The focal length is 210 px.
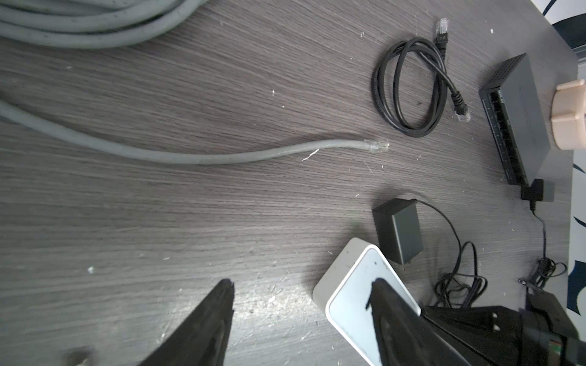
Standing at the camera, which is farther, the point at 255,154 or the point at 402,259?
the point at 402,259

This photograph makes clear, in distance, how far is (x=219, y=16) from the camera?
145 millimetres

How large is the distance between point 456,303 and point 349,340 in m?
0.200

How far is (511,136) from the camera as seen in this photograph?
29.2cm

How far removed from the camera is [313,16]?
0.586 ft

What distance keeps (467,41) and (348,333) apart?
37.0cm

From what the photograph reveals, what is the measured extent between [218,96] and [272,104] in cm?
3.9

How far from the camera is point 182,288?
0.138 metres

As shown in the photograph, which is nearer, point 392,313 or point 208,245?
point 392,313

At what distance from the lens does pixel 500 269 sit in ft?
1.067

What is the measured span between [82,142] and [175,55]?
0.235ft

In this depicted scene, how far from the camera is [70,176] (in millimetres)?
114

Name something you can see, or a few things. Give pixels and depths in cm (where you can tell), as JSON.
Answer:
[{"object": "switch", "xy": [522, 120], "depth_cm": 30.2}, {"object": "grey network cable", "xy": [222, 159]}]

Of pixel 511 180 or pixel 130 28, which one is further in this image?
pixel 511 180

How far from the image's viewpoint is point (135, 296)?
0.416ft

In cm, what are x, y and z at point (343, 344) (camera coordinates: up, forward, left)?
(-15.2, 19.5, -4.1)

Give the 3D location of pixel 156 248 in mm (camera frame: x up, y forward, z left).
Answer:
(-44, 131, 92)

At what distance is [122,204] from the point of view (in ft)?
0.406
